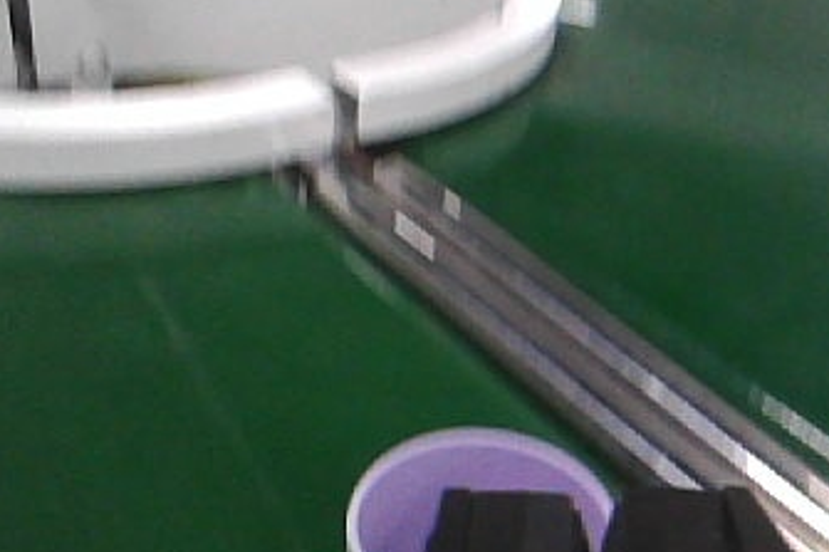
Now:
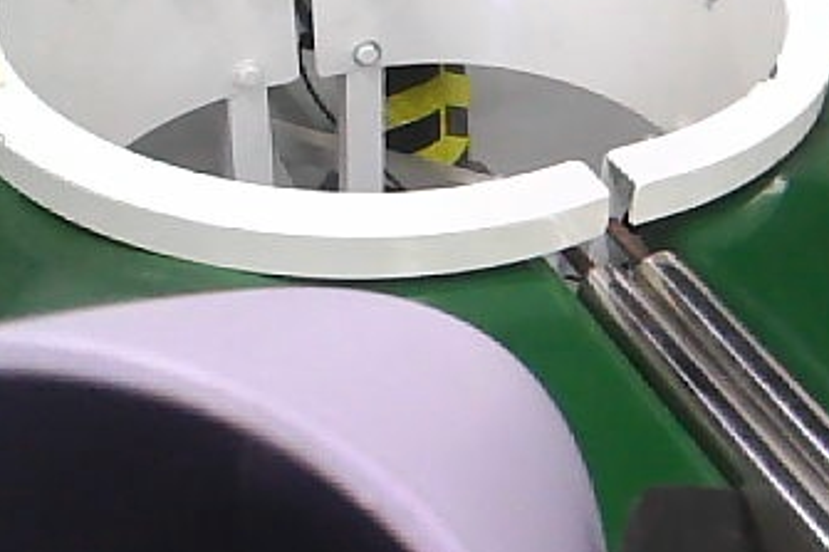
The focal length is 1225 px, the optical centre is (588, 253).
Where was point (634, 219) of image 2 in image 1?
[363, 139]
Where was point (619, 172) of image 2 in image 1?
[343, 89]
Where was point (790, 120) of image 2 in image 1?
[518, 53]
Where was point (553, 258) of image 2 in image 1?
[280, 174]
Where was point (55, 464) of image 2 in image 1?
out of view
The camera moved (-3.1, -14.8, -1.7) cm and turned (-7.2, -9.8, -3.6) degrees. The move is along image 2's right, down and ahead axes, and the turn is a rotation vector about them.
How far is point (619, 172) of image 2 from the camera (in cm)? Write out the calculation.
Same point in image 1: (343, 89)
Lens distortion: small
Without the rotation = (343, 89) rotated by (7.2, 9.8, 3.6) degrees = (568, -76)
Disparity in y = -76 − 172 = -248 px
Pixels from centre = -76 − 253 = -329 px
Depth = (focal length × move down − pixels from centre × move ahead) ÷ disparity = (1225 × (-14.8) − (-329) × (-1.7)) ÷ (-248) = (-18130 − 559.3) ÷ (-248) = -18689.3 ÷ (-248) = 75.4 cm
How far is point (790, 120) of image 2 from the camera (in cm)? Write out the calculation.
Same point in image 1: (518, 53)
Lens distortion: small
Without the rotation = (518, 53) rotated by (7.2, 9.8, 3.6) degrees = (748, -109)
Disparity in y = -109 − 120 = -229 px
Pixels from centre = -109 − 253 = -362 px
Depth = (focal length × move down − pixels from centre × move ahead) ÷ disparity = (1225 × (-14.8) − (-362) × (-1.7)) ÷ (-229) = (-18130 − 615.4) ÷ (-229) = -18745.4 ÷ (-229) = 81.9 cm
